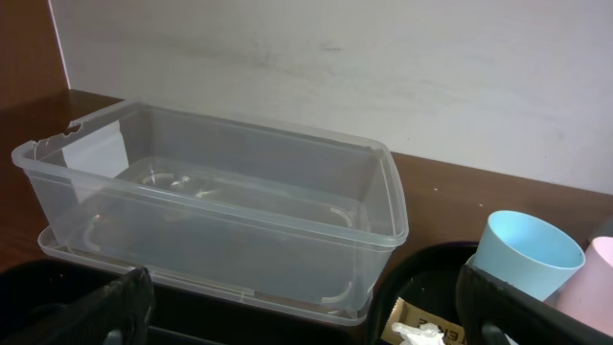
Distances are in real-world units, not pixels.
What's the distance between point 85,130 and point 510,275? That's roughly 422 mm.
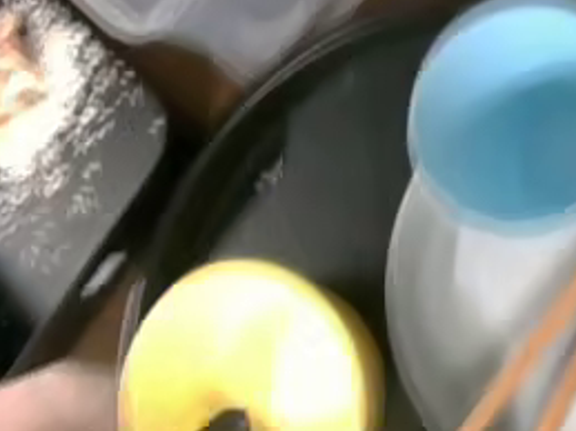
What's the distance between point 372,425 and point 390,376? That's roughly 28 mm.
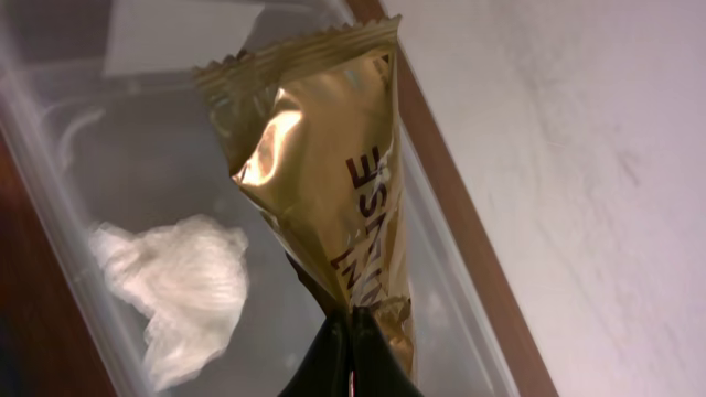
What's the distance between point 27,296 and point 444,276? That's roughly 343 mm.
